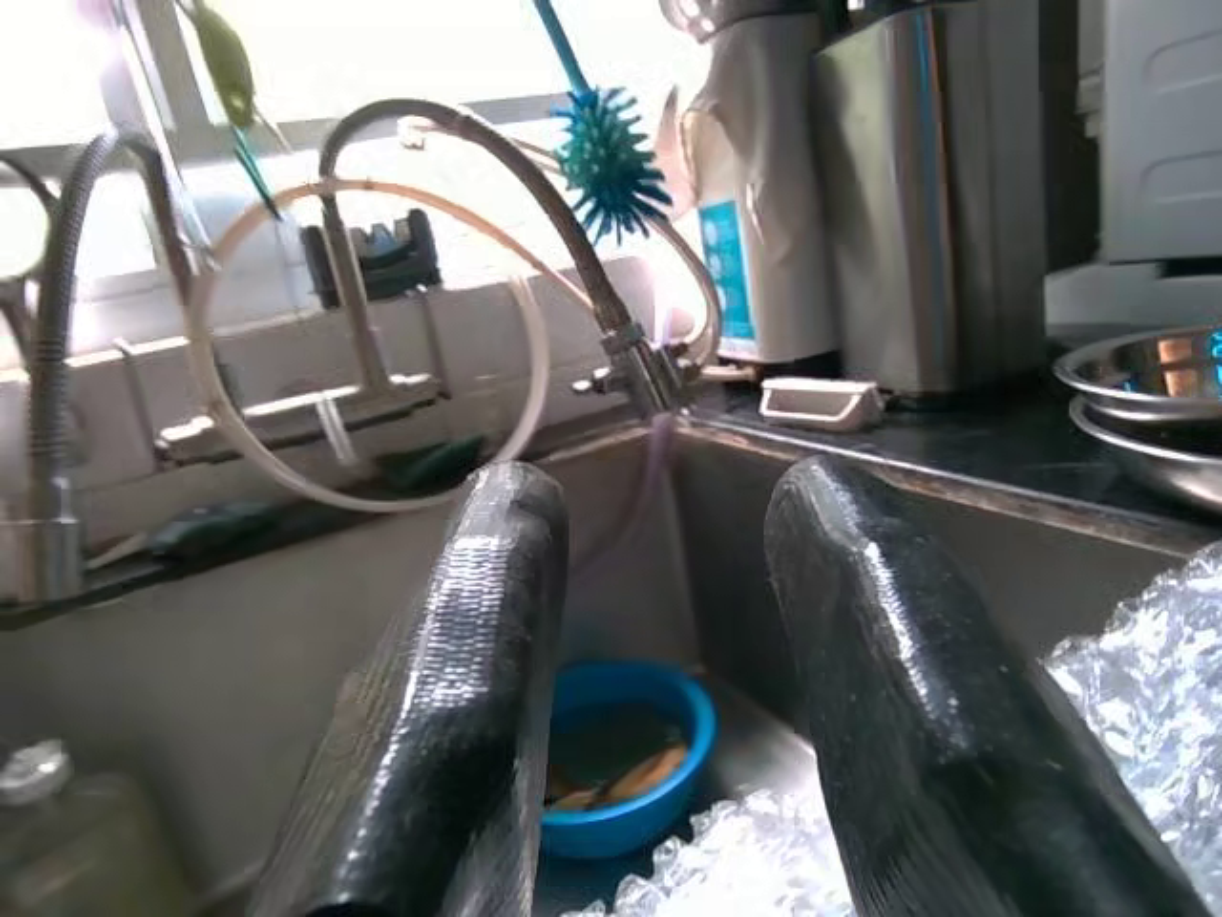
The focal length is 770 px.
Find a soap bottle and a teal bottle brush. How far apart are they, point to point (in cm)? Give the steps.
Soap bottle: pixel (83, 845), depth ≈ 41.1 cm
Teal bottle brush: pixel (604, 157), depth ≈ 43.4 cm
Offset in the image plane ≈ 47.2 cm
Depth offset = 43.4 - 41.1 = 2.3 cm
Distance = sqrt(offset in the image plane^2 + depth offset^2) = sqrt(47.2^2 + 2.3^2) = 47.3 cm
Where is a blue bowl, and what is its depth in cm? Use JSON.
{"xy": [617, 830], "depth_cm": 46.5}
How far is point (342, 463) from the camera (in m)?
0.493
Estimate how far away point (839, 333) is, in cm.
54.6
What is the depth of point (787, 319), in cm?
55.5
